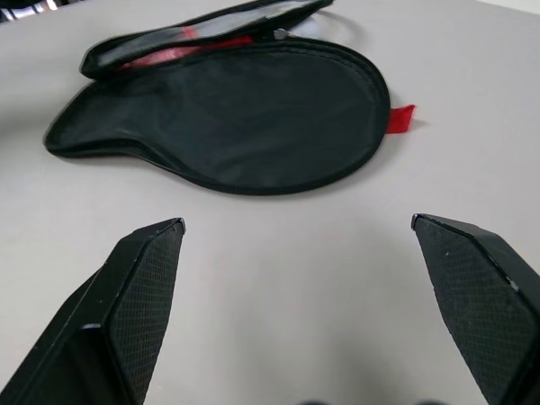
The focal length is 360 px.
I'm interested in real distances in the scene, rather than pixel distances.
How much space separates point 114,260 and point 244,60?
307 mm

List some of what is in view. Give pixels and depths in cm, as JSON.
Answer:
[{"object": "case", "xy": [239, 118], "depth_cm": 28.0}]

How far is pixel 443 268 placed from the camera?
0.090 metres

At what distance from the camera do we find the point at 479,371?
0.246ft

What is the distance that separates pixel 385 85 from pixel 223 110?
0.430 feet

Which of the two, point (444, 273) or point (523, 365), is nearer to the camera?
point (523, 365)

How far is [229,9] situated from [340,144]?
253 millimetres

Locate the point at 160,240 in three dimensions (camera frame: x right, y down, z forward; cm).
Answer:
(-2.6, 0.9, 8.4)

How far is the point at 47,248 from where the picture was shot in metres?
0.214

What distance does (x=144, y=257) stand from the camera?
0.242 feet

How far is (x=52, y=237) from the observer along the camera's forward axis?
0.725 feet

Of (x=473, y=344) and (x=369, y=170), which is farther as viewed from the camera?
(x=369, y=170)

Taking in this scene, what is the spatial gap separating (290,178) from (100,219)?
4.97 inches

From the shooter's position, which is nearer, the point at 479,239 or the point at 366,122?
the point at 479,239

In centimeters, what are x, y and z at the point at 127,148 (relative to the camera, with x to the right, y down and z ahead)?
(-10.7, -4.0, 26.1)

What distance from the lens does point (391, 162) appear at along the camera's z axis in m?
0.240

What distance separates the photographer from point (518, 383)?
64 mm

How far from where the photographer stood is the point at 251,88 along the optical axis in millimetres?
308
